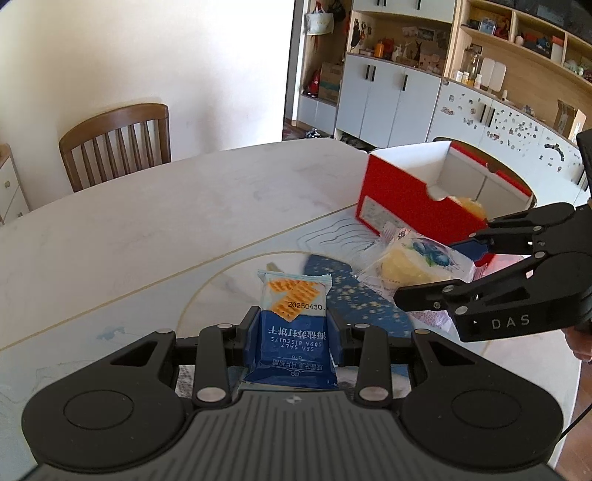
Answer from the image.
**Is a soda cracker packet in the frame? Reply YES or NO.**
YES

